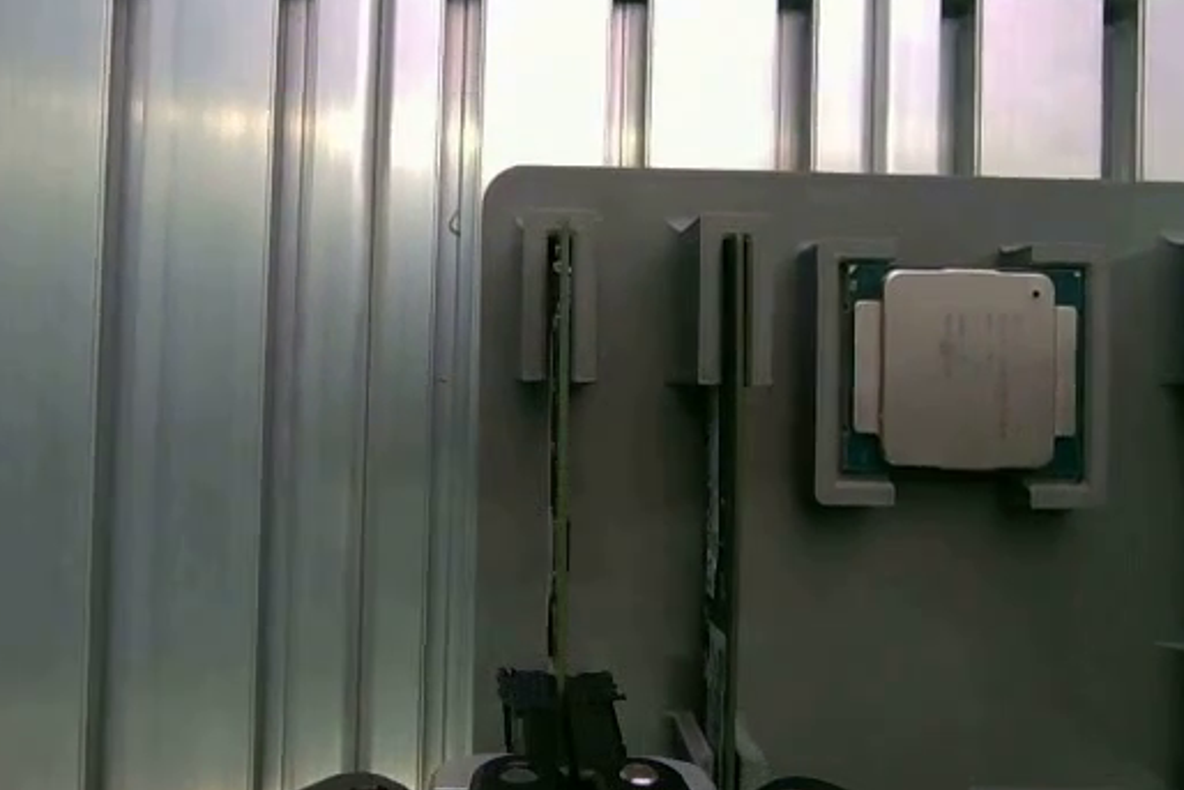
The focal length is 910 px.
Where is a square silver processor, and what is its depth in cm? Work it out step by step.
Pixel: (968, 337)
Opposite edges: (970, 270), (970, 468)
Size in pixels = 468 - 270 = 198 px
True size ≈ 4.3 cm
Depth = focal length · true size / size in pixels = 910 · 4.3 / 198 = 19.8 cm
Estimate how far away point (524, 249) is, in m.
0.191
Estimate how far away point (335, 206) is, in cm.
21.5
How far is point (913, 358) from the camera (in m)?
0.195
